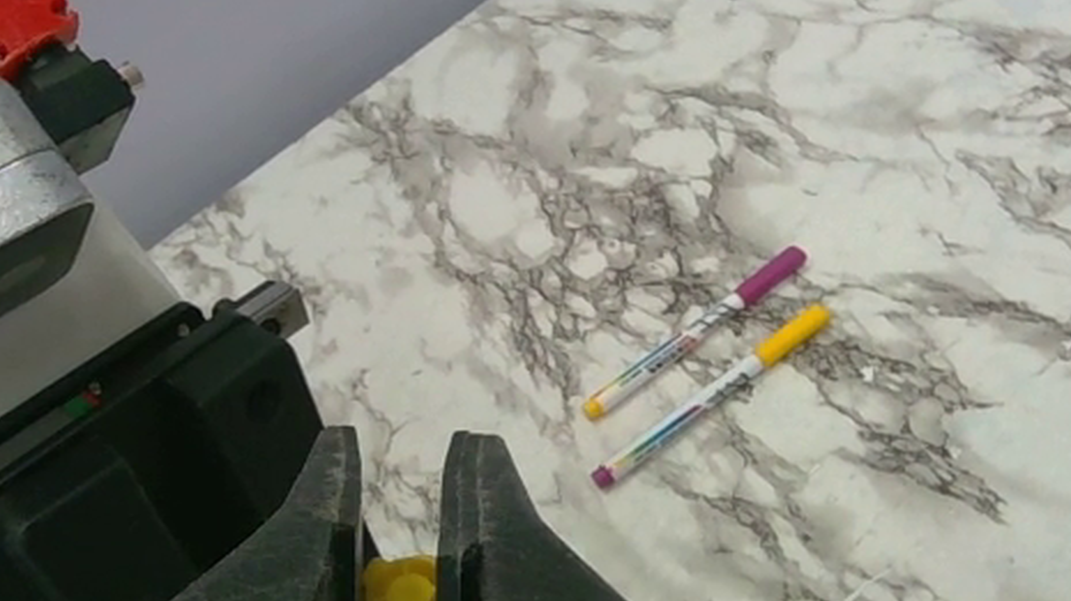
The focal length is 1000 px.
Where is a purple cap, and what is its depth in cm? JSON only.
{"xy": [788, 261], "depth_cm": 51.8}
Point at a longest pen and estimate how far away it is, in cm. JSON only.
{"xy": [809, 321], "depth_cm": 49.0}
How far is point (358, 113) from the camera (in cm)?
76.0
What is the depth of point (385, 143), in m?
0.725
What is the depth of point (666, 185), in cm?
59.7
